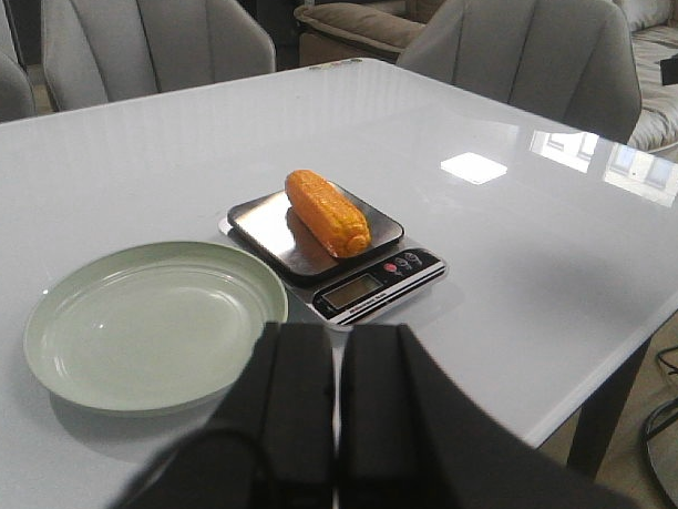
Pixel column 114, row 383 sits 15.9 in from the camera.
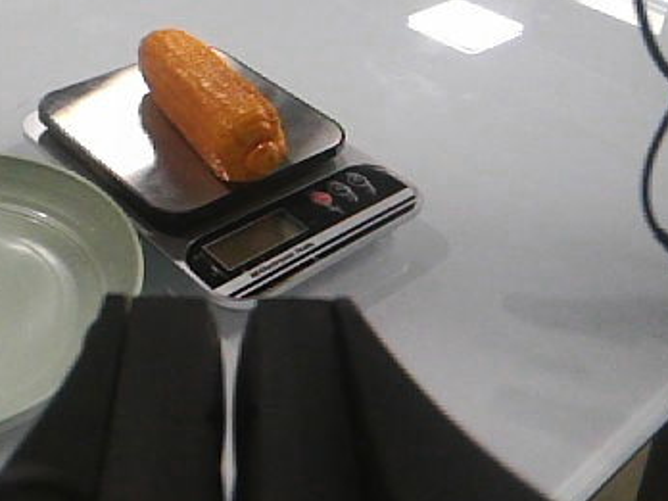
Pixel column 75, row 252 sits 18.7 in from the camera.
